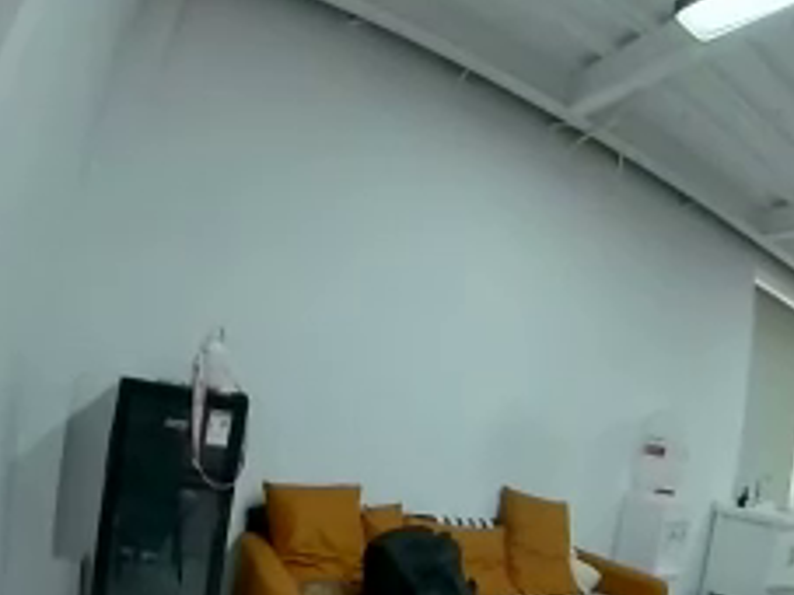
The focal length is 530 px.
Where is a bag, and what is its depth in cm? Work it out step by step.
Location: (414, 575)
Edge pixels: (362, 579), (463, 579)
Size in pixels = 463 - 362 = 101 px
Actual size ≈ 31.7 cm
Distance from the camera = focal length × actual size / size in pixels = 530 × 31.7 / 101 = 166.3 cm
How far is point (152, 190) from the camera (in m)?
1.662
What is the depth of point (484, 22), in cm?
208.2
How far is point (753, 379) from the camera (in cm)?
338.8
